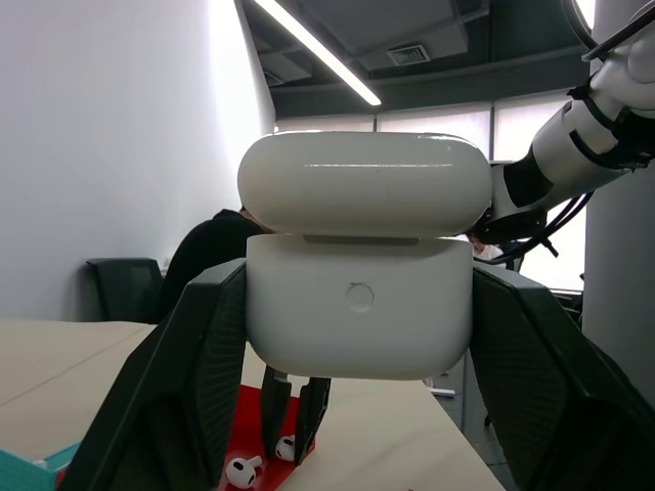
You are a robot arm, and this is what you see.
Let me know the depth of the point at (x=298, y=189).
Relative to the camera, the point at (x=298, y=189) sits at a depth of 3.0 inches.
Would you say the point at (x=134, y=369) or the point at (x=313, y=259) is farther from the camera?
Comparing how far the point at (x=134, y=369) and the point at (x=313, y=259) are from the camera, the farther is the point at (x=313, y=259).
I'd like the distance from the camera to the point at (x=366, y=307).
The distance from the camera to the point at (x=366, y=307) is 3.4 inches.
quick q: the point at (x=441, y=151) under 1 inch from the cam? Yes or no?
no
What depth would a depth sensor at the camera report for the point at (x=300, y=368)?
Along the camera's viewing axis, the point at (x=300, y=368) is 3.4 inches out.
Check whether the distance from the camera to the point at (x=465, y=314) exceeds 2 inches. Yes or no?
yes
